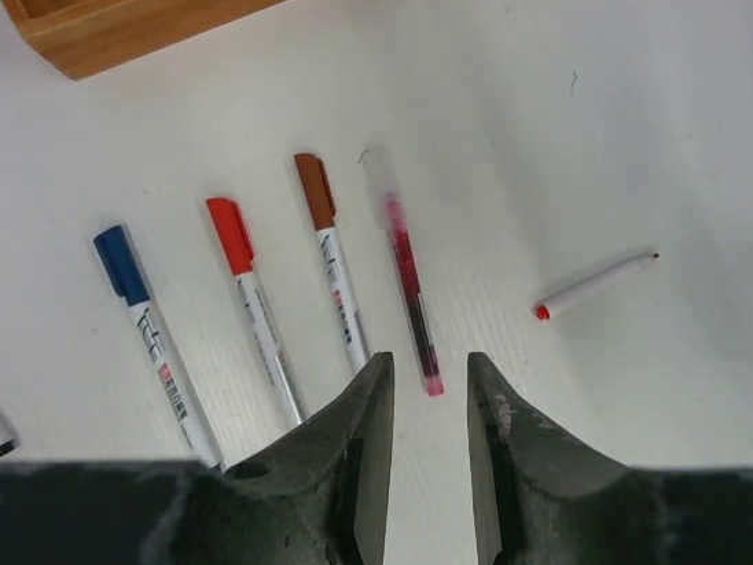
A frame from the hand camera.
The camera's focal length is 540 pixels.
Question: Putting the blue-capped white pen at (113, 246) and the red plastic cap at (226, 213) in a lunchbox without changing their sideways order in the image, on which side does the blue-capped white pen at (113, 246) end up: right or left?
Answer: Left.

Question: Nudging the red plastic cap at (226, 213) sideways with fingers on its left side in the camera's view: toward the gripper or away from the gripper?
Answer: Toward the gripper.

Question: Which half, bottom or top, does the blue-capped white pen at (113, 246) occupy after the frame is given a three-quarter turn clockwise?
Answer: Bottom.

